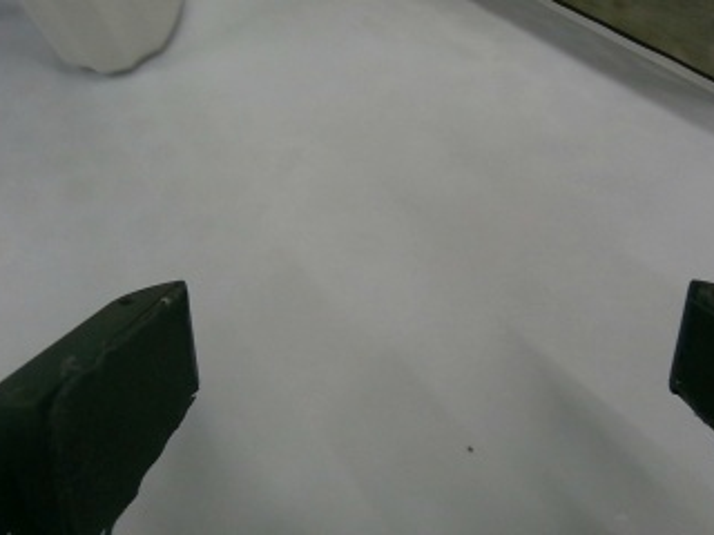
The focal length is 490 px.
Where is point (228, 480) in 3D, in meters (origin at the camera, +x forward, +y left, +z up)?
(0.120, 0.031, -0.052)

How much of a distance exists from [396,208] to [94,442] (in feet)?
0.357

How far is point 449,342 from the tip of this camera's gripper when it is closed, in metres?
0.025

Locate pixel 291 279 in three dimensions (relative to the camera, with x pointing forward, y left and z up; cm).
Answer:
(14.5, 1.9, -0.4)

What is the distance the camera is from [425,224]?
150 mm

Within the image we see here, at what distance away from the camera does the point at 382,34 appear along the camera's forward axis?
19.7 centimetres

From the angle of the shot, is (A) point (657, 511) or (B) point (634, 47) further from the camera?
(B) point (634, 47)

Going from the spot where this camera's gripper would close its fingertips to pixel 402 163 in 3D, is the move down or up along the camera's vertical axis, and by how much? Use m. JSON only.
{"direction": "up", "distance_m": 0.041}

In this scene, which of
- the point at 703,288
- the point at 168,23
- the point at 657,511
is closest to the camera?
the point at 703,288

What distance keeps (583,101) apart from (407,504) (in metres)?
0.146

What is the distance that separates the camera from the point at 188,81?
0.195m

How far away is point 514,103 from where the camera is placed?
0.171m

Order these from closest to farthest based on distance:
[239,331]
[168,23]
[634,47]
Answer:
[239,331], [634,47], [168,23]

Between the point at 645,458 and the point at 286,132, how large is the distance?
148 mm

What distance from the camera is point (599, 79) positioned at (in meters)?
0.173

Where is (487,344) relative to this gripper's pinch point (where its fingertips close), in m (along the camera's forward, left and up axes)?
(0.017, -0.019, -0.014)

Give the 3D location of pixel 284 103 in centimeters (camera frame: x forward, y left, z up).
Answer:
(18.3, 2.7, 6.1)

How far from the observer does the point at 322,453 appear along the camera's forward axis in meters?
0.120

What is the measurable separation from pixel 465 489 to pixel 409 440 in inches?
0.67

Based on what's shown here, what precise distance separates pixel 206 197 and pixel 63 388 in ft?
0.367

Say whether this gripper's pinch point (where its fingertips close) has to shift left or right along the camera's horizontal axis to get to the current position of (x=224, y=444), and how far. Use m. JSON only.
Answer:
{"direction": "left", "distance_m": 0.050}

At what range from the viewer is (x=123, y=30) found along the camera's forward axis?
0.640ft

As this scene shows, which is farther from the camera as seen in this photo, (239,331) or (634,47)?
(634,47)

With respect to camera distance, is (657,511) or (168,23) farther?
(168,23)

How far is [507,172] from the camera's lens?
15.6cm

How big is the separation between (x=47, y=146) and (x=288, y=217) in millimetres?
100

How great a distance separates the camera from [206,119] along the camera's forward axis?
183 mm
